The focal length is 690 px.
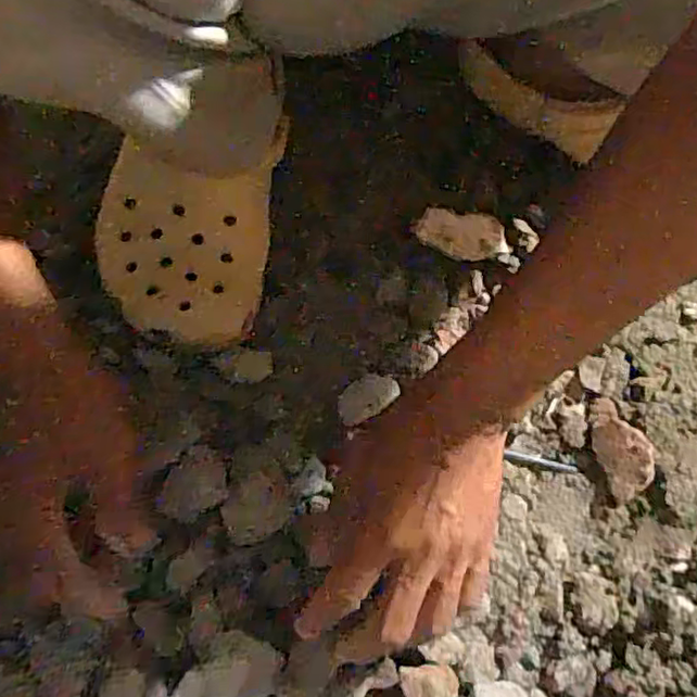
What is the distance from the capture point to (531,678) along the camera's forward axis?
425mm

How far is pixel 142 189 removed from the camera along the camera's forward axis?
1.464 feet

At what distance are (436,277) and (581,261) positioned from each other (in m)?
0.10

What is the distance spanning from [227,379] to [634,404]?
0.28m

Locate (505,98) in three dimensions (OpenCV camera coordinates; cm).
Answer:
(11.1, -17.7, 46.8)

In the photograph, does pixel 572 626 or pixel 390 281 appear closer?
pixel 572 626

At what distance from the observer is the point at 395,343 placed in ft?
1.58

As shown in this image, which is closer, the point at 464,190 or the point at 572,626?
the point at 572,626

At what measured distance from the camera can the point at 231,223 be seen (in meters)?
0.46

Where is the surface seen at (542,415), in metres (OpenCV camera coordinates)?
(0.134, 0.045, 0.462)

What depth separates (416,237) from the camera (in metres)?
0.49

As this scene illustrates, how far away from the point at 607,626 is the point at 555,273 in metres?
0.23

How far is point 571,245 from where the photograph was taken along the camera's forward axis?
480 mm

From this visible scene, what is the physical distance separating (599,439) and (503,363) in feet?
0.27

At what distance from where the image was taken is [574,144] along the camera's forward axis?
1.544ft

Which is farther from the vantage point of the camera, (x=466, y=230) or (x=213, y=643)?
(x=466, y=230)

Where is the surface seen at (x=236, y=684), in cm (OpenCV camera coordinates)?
(-6.2, 19.1, 41.0)

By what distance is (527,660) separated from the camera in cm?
42.6

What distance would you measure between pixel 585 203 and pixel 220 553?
0.34 m

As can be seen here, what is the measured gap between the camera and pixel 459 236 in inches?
19.28

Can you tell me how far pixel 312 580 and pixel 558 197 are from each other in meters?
0.31
